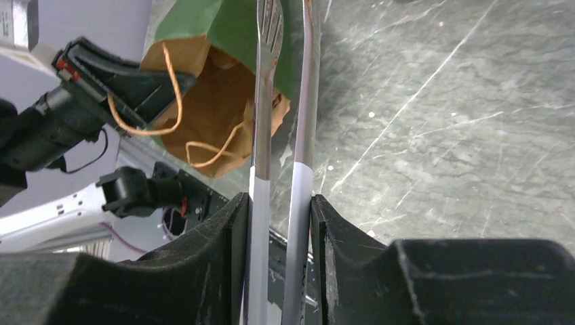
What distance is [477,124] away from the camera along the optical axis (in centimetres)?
32.3

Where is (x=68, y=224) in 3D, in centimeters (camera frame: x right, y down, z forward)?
(-37.6, 10.6, 48.9)

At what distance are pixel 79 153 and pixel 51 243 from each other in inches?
8.51

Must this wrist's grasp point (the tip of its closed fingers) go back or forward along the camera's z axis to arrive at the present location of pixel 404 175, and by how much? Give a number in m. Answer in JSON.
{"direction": "forward", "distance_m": 0.220}

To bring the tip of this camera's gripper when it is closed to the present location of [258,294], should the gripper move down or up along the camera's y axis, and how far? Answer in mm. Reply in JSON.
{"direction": "down", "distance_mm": 38}

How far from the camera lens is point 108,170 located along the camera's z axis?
794 mm

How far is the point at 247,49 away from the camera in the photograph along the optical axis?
0.296 metres

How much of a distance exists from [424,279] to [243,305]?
108 mm

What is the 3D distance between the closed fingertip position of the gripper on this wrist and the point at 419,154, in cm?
26.5

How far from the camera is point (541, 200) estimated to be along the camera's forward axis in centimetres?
29.2

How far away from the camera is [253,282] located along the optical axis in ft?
0.406

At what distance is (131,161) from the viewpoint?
2.489 feet

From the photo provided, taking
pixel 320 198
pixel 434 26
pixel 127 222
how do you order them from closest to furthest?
pixel 320 198, pixel 434 26, pixel 127 222

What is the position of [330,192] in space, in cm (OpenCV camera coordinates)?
(5.5, 4.6, 43.0)

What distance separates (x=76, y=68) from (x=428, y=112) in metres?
0.379

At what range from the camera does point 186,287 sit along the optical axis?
0.200ft

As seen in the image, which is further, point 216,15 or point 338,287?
point 216,15

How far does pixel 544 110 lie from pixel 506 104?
0.107 ft

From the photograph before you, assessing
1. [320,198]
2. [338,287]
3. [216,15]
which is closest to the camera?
[338,287]

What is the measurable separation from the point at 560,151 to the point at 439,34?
17.6cm

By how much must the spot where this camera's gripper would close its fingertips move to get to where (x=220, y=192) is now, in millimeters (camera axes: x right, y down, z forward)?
(-134, 42, 418)

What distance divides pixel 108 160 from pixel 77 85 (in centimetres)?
58.1

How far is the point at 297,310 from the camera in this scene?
0.409ft

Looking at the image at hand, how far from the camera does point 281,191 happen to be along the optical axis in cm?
48.1

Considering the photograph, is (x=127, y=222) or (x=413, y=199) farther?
(x=127, y=222)

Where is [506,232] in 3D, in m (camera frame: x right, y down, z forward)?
(0.227, 0.076, 0.308)
